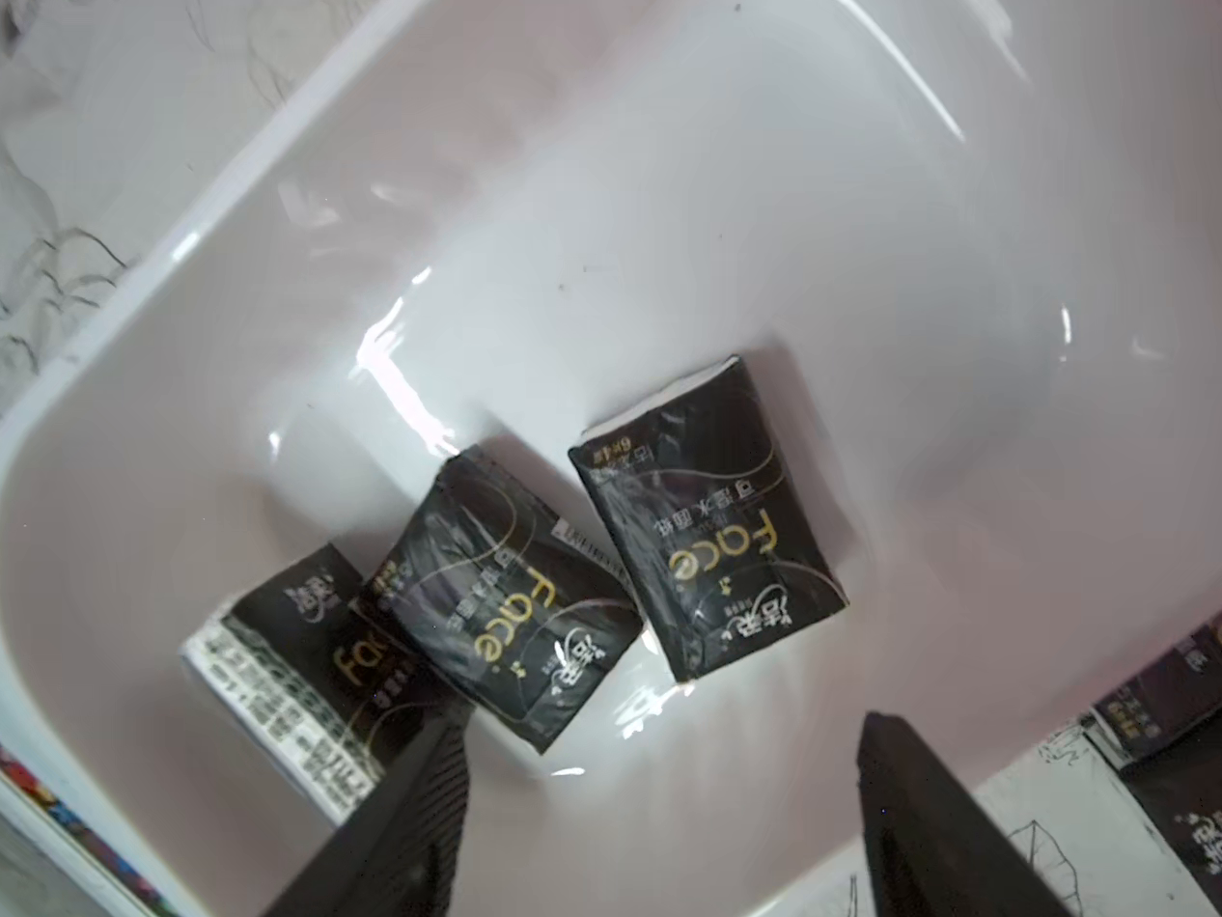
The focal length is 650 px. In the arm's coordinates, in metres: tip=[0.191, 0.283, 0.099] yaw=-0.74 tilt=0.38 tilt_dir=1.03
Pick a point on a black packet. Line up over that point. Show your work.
Black packet: pixel (682, 469)
Going straight down, the gripper lands at: (689, 585)
Gap right in the picture: about -0.002 m
Gap up in the picture: about 0.027 m
Picture right, in the arm's axes = (cos(yaw), sin(yaw)) = (cos(-0.74), sin(-0.74)) = (0.738, -0.674)
Picture up, in the arm's axes = (-sin(yaw), cos(yaw)) = (0.674, 0.738)
Move = gap right * picture right + gap up * picture up = -0.002 * (0.738, -0.674) + 0.027 * (0.674, 0.738) = (0.017, 0.021) m
Goal = tip + move = (0.191, 0.283) + (0.017, 0.021) = (0.208, 0.304) m
Length of the move = sqrt(0.017^2 + 0.021^2) = 0.027 m
Already lined up (within 0.02 m)? 0.027 >= 0.02, so no
